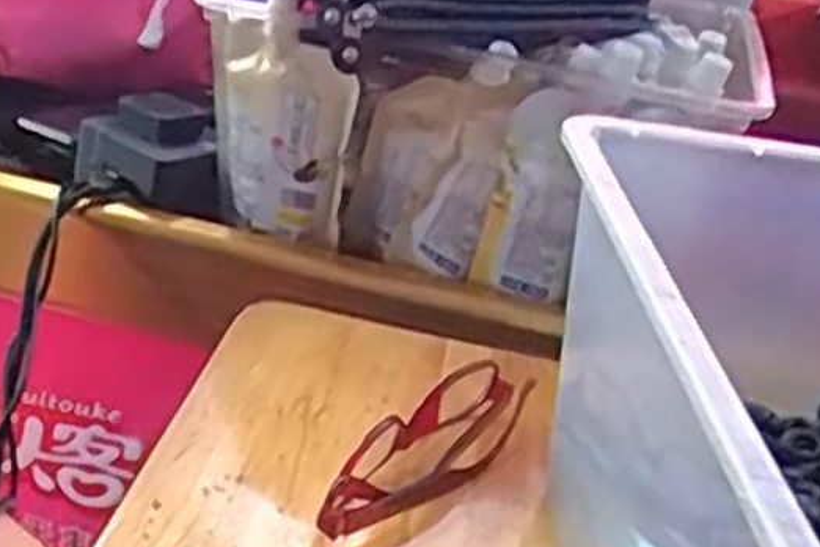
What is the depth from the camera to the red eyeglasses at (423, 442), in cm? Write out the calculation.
Edges: (316, 527), (533, 380)
Real span parallel to the image plane ≈ 10.3 cm
Span in the image = √((533 − 316)² + (527 − 380)²) = 262 px
Focal length ≈ 1120 px
Distance = focal length × real span / span in the image = 1120 × 10.3 / 262 = 44.0 cm
